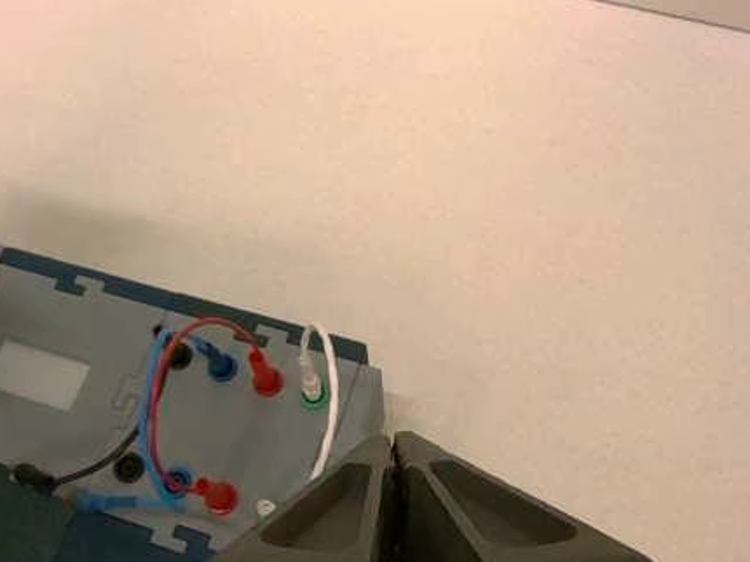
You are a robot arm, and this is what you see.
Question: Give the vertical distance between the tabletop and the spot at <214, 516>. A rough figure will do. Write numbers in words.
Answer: eighty-seven millimetres

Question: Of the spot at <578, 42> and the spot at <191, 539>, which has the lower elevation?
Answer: the spot at <578, 42>

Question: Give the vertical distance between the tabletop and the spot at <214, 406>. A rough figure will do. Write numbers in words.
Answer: eighty-six millimetres

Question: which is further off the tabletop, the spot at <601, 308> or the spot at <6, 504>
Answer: the spot at <6, 504>

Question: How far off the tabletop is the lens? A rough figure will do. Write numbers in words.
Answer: four hundred seven millimetres

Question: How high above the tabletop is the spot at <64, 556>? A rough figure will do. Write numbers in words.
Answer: eighty-seven millimetres

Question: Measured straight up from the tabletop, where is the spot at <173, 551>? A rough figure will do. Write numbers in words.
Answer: eighty-seven millimetres

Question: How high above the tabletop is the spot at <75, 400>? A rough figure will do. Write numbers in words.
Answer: eighty-seven millimetres

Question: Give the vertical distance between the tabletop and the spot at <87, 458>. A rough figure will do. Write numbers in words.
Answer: eighty-seven millimetres

